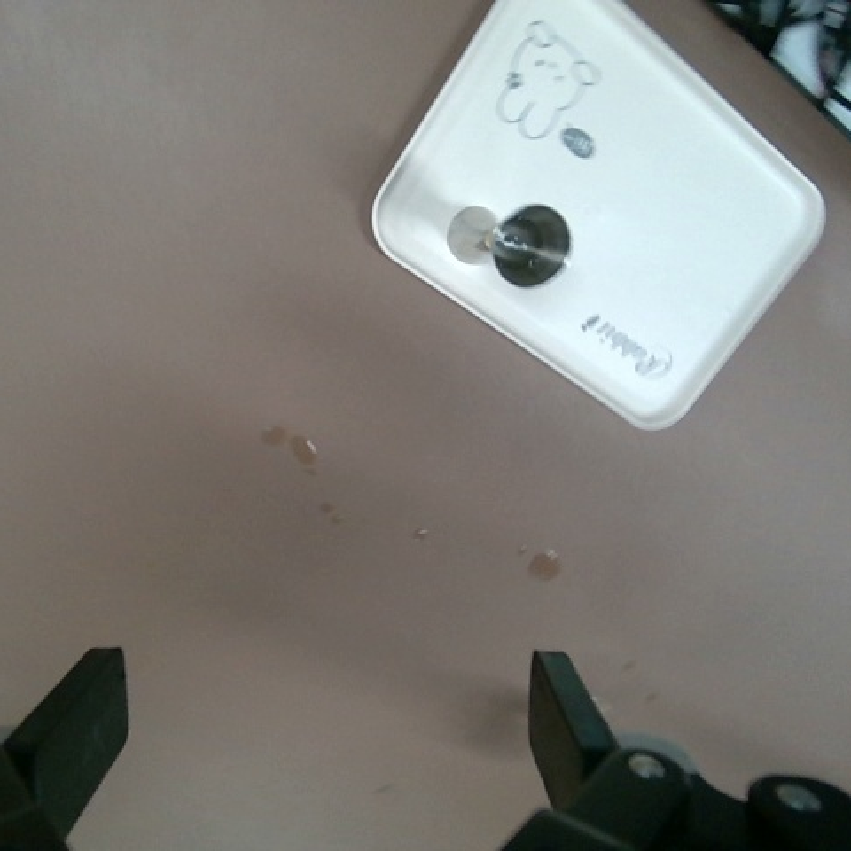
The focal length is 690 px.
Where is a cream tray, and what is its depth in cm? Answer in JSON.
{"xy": [685, 268], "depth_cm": 53.2}
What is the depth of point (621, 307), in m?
0.534
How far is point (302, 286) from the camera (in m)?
0.494
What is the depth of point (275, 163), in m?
0.464
